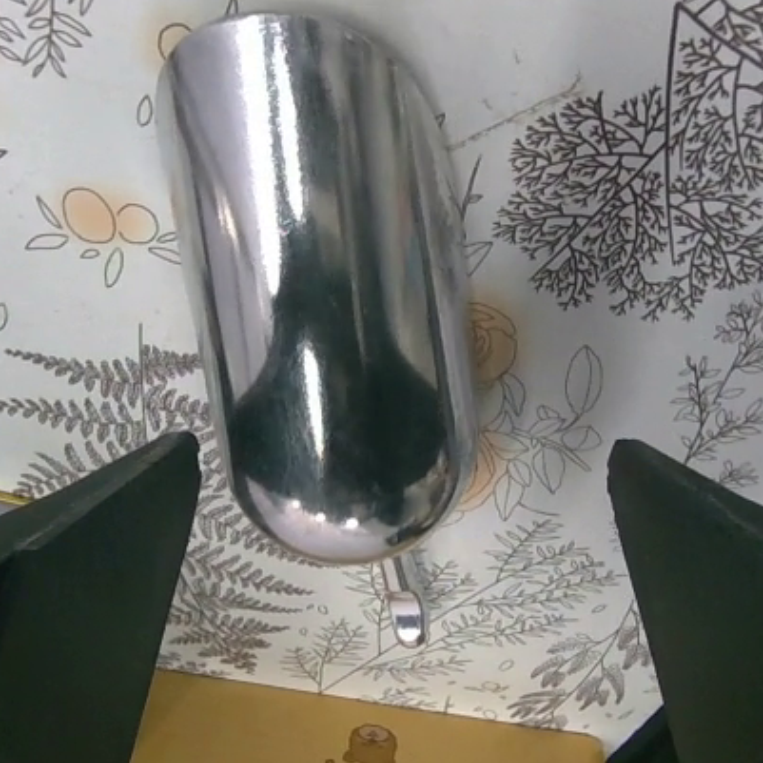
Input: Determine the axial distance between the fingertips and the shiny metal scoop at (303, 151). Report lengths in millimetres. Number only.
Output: 20
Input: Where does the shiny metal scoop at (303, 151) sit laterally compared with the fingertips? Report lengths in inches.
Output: 0.6 to the left
